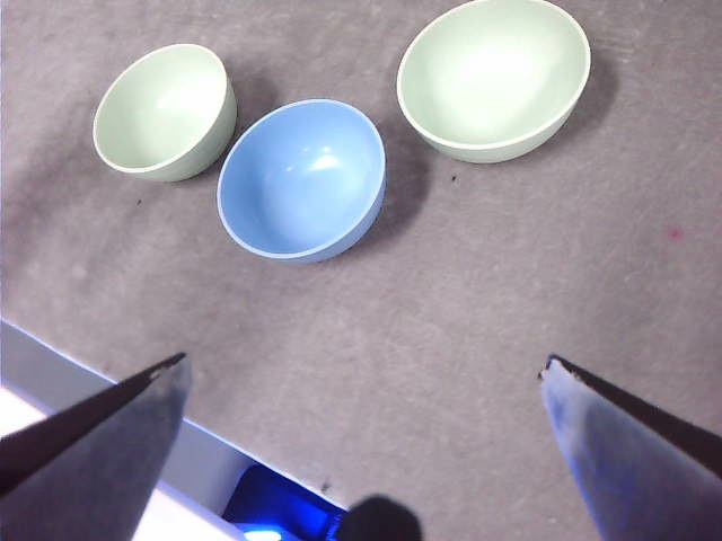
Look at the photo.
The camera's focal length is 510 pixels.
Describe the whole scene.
Three empty bowls, two pale green and one blue, sit on a mottled greyish-brown surface. The two fingers of a gripper reach in from the lower left and lower right. A bright blue glow shows near the bottom edge.
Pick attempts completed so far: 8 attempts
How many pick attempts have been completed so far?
8 pick attempts have been completed so far.
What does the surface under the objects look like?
It is a greyish-brown surface with a mottled look and a few small marks.
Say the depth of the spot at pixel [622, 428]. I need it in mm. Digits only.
100
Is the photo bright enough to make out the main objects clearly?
Yes, the scene is brightly lit and the main objects are easy to make out.
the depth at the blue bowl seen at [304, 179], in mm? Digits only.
441
